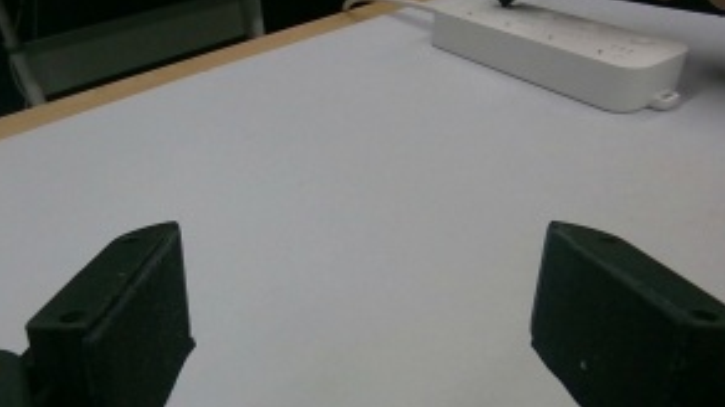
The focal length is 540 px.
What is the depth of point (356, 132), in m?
0.374
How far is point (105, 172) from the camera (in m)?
0.356
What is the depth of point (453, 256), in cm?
26.7
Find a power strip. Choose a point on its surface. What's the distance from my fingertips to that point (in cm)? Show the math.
Where the fingertips would meet: at (349, 259), depth ≈ 10.8 cm
Power strip: at (612, 65), depth ≈ 35.4 cm
Forward = object depth - fingertip depth = 35.4 - 10.8 = 24.6 cm
Right of the fingertips ≈ 18.5 cm
Down from the fingertips ≈ -13.9 cm
Straight-line distance = √(forward² + right² + down²) = √(24.6² + 18.5² + (-13.9)²) = 33.8 cm
